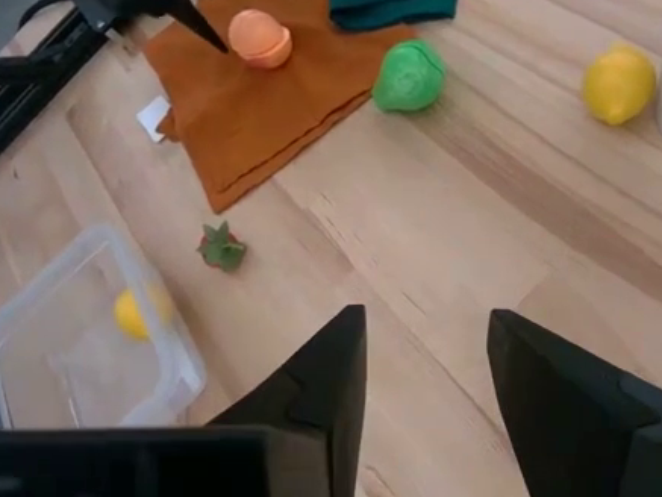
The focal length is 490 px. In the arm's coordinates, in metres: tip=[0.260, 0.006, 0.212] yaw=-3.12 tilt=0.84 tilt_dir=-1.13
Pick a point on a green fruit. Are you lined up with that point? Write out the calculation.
Green fruit: pixel (409, 82)
Where the gripper would land if it went straight down: (541, 404)
Offset right in the picture ≈ -0.061 m
Offset up in the picture ≈ 0.226 m
Picture right, in the arm's axes = (cos(yaw), sin(yaw)) = (cos(-3.12), sin(-3.12)) = (-1.000, -0.022)
Picture up, in the arm's axes = (-sin(yaw), cos(yaw)) = (0.022, -1.000)
Move = offset right * picture right + offset up * picture up = -0.061 * (-1.000, -0.022) + 0.226 * (0.022, -1.000) = (0.066, -0.225) m
Target = tip + move = (0.260, 0.006) + (0.066, -0.225) = (0.326, -0.219) m
Distance to move = sqrt(0.066^2 + (-0.225)^2) = 0.234 m
Lined up (within 0.02 m)? 0.234 >= 0.02, so no
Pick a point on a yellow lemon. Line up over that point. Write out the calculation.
Yellow lemon: pixel (621, 75)
Where the gripper would land if it went straight down: (541, 404)
Offset right in the picture ≈ 0.076 m
Offset up in the picture ≈ 0.190 m
Picture right, in the arm's axes = (cos(yaw), sin(yaw)) = (cos(-3.12), sin(-3.12)) = (-1.000, -0.022)
Picture up, in the arm's axes = (-sin(yaw), cos(yaw)) = (0.022, -1.000)
Move = offset right * picture right + offset up * picture up = 0.076 * (-1.000, -0.022) + 0.190 * (0.022, -1.000) = (-0.072, -0.192) m
Target = tip + move = (0.260, 0.006) + (-0.072, -0.192) = (0.188, -0.186) m
Distance to move = sqrt((-0.072)^2 + (-0.192)^2) = 0.205 m
Lined up to begin with (within 0.02 m)? 0.205 >= 0.02, so no
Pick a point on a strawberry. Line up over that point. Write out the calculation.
Strawberry: pixel (220, 249)
Where the gripper would land if it went straight down: (541, 404)
Offset right in the picture ≈ -0.227 m
Offset up in the picture ≈ 0.123 m
Picture right, in the arm's axes = (cos(yaw), sin(yaw)) = (cos(-3.12), sin(-3.12)) = (-1.000, -0.022)
Picture up, in the arm's axes = (-sin(yaw), cos(yaw)) = (0.022, -1.000)
Move = offset right * picture right + offset up * picture up = -0.227 * (-1.000, -0.022) + 0.123 * (0.022, -1.000) = (0.230, -0.118) m
Target = tip + move = (0.260, 0.006) + (0.230, -0.118) = (0.490, -0.112) m
Distance to move = sqrt(0.230^2 + (-0.118)^2) = 0.259 m
Lined up to begin with (within 0.02 m)? 0.259 >= 0.02, so no
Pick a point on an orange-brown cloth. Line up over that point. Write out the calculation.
Orange-brown cloth: pixel (247, 117)
Where the gripper would land if it went straight down: (541, 404)
Offset right in the picture ≈ -0.229 m
Offset up in the picture ≈ 0.262 m
Picture right, in the arm's axes = (cos(yaw), sin(yaw)) = (cos(-3.12), sin(-3.12)) = (-1.000, -0.022)
Picture up, in the arm's axes = (-sin(yaw), cos(yaw)) = (0.022, -1.000)
Move = offset right * picture right + offset up * picture up = -0.229 * (-1.000, -0.022) + 0.262 * (0.022, -1.000) = (0.235, -0.257) m
Target = tip + move = (0.260, 0.006) + (0.235, -0.257) = (0.495, -0.251) m
Distance to move = sqrt(0.235^2 + (-0.257)^2) = 0.348 m
Lined up to begin with (within 0.02 m)? 0.348 >= 0.02, so no
